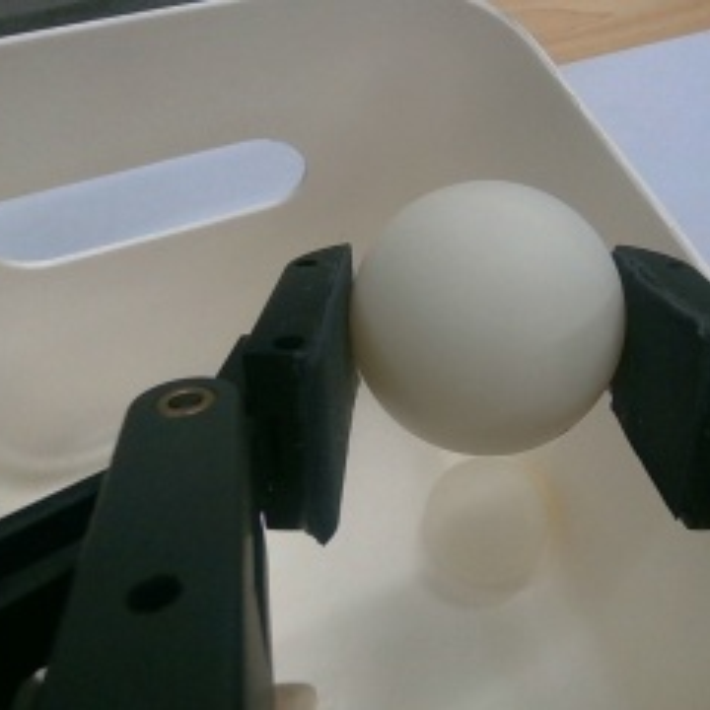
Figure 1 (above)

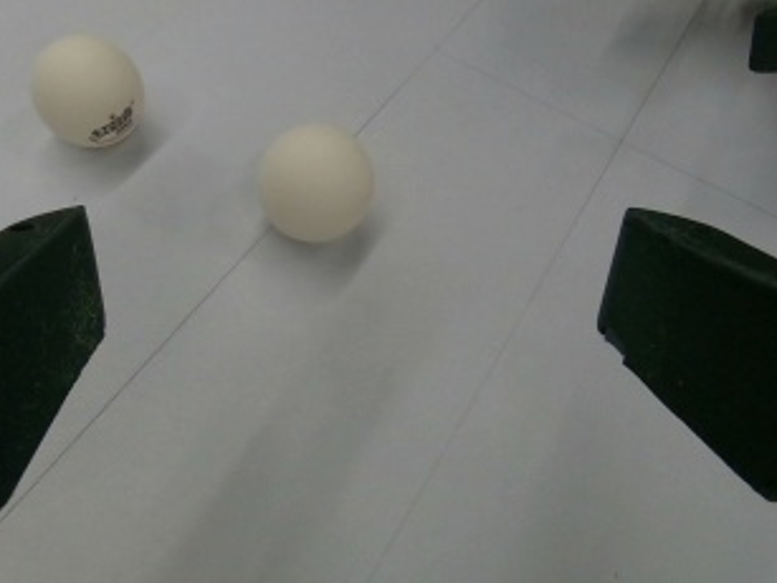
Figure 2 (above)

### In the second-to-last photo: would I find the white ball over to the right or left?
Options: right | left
right

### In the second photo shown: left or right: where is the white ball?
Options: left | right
left

